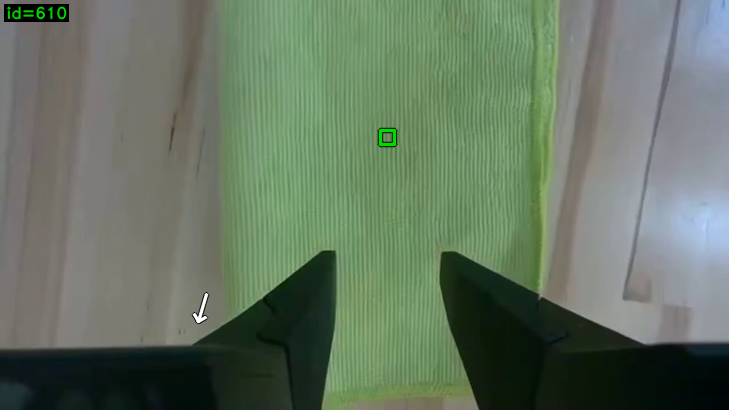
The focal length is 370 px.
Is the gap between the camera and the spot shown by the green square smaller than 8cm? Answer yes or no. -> no
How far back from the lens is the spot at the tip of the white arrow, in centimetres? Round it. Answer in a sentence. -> Measured from the camera, the spot at the tip of the white arrow is 17cm away.
